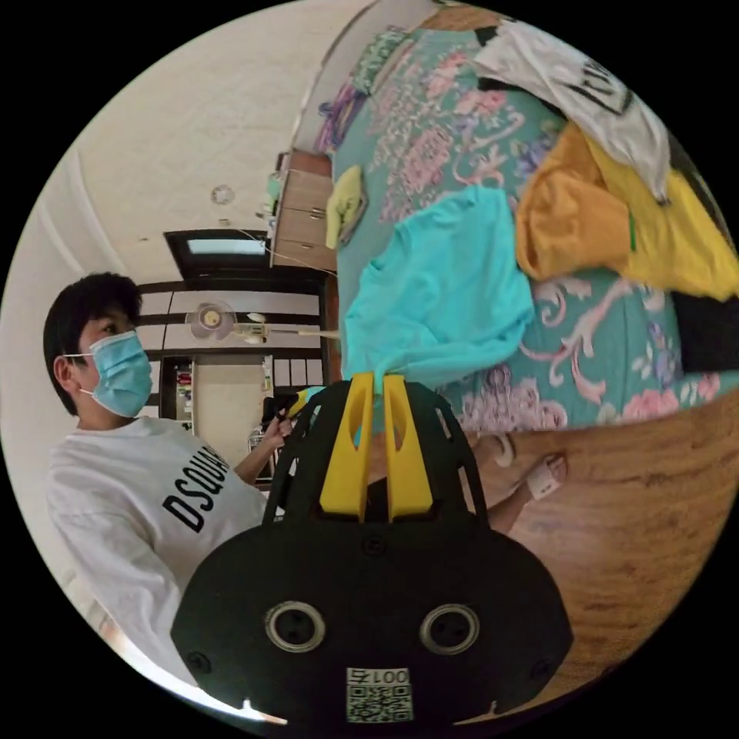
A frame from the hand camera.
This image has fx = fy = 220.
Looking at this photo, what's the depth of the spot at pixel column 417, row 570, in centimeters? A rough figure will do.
4 centimeters
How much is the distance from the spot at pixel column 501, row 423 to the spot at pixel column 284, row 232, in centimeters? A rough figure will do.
201 centimeters
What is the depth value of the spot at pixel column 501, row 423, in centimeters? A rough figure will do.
25 centimeters
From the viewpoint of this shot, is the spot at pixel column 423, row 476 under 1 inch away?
no
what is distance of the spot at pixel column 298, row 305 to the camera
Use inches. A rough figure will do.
116 inches
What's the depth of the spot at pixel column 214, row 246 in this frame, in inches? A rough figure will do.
77 inches
